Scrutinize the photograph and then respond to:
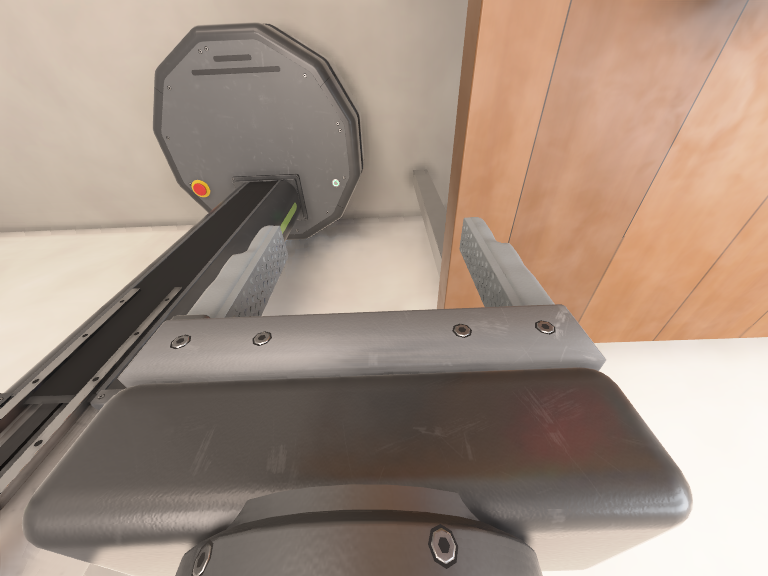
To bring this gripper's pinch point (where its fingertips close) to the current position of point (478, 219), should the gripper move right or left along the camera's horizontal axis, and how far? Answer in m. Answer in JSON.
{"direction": "right", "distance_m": 0.056}

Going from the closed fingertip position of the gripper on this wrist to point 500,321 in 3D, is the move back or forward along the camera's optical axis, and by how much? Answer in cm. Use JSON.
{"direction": "back", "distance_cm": 8.7}

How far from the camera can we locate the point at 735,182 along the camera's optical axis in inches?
12.41

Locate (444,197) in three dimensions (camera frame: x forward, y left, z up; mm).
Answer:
(1087, -228, 341)

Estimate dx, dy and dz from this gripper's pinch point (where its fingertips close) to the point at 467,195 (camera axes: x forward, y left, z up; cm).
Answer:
(15.9, -9.9, 7.4)

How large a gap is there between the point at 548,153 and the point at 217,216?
0.592 meters

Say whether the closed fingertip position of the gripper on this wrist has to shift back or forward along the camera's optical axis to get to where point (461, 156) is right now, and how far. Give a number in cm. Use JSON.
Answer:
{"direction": "forward", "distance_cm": 13.9}

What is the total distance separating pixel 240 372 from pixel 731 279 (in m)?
0.611

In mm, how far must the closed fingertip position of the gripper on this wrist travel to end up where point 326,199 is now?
713

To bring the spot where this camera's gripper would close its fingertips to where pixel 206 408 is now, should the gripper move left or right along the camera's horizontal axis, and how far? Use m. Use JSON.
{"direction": "left", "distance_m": 0.029}

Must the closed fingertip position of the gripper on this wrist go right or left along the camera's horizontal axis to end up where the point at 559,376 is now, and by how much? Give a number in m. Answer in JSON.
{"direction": "right", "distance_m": 0.043}

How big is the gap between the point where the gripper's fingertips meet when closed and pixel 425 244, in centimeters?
81.3

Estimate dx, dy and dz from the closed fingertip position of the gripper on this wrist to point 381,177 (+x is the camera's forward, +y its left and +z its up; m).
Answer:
(0.878, 0.003, 0.370)

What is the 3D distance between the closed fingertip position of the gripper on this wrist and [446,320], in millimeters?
96

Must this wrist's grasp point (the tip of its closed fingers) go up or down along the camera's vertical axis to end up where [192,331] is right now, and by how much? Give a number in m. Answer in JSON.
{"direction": "down", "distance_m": 0.040}

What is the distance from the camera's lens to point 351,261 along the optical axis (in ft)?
2.910

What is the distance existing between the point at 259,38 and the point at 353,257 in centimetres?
54.9

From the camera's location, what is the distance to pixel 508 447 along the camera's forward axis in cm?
5.0

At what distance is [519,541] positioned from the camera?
0.043 metres

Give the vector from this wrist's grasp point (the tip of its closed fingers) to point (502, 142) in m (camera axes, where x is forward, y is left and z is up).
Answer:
(0.126, -0.124, 0.117)
